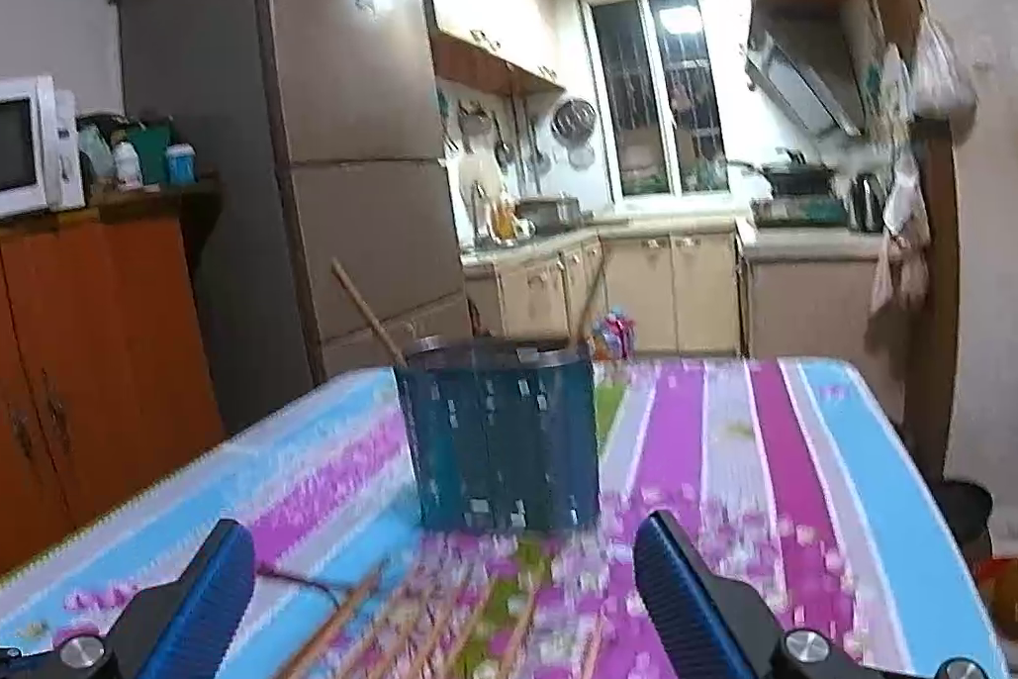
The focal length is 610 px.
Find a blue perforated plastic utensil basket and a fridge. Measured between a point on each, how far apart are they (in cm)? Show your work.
Blue perforated plastic utensil basket: at (500, 418), depth ≈ 41.5 cm
Fridge: at (280, 43), depth ≈ 99.2 cm
Gap in the image plane ≈ 73.8 cm
Depth gap = 99.2 − 41.5 = 57.7 cm
Distance = √(gap in the image plane² + depth gap²) = √(73.8² + 57.7²) = 93.7 cm
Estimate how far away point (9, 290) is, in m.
0.798
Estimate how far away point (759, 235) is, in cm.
181.9
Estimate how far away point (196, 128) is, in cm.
116.3
